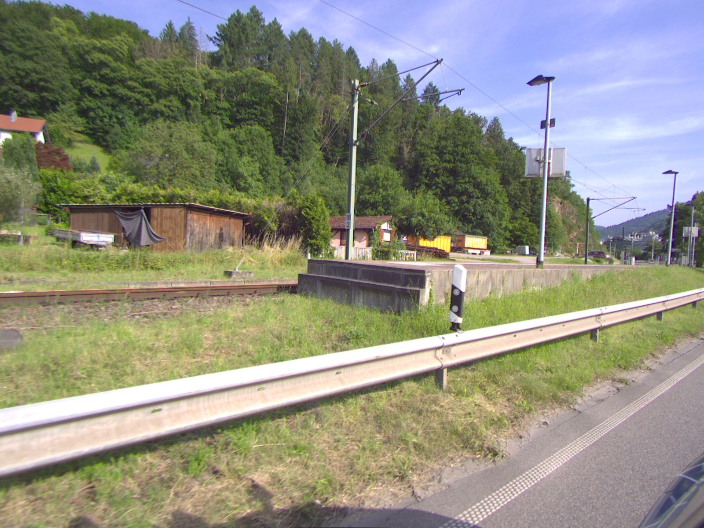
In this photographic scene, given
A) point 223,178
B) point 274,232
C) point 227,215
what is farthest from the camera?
point 223,178

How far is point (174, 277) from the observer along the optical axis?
41.3ft

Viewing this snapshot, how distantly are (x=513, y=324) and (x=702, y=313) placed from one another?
24.7 feet

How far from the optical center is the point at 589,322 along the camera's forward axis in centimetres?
641

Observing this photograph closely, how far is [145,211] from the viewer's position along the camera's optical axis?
2356 cm

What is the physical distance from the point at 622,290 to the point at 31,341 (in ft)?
41.0

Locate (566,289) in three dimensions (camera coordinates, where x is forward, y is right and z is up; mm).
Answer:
(9885, 4795, -546)

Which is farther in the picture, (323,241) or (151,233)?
(323,241)

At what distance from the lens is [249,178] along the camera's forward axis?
240ft

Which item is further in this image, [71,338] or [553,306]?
[553,306]

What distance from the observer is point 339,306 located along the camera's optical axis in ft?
25.1

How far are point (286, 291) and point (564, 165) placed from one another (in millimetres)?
7256

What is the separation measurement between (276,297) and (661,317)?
8.26 metres

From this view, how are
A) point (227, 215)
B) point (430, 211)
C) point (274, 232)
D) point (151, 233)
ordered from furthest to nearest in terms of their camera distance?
point (430, 211) > point (274, 232) > point (227, 215) > point (151, 233)

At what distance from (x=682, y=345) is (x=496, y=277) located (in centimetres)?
330

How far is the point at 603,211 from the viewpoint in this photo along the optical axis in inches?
1809

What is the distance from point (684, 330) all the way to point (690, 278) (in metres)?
11.7

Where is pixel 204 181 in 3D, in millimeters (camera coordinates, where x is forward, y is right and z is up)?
(64661, -22044, 11879)

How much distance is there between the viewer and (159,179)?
62.6 m

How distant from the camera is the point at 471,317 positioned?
235 inches

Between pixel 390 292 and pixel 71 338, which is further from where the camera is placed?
pixel 390 292

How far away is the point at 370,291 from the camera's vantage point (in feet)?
25.3

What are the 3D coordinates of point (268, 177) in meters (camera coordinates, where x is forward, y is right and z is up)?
(78.20, -15.09, 14.92)
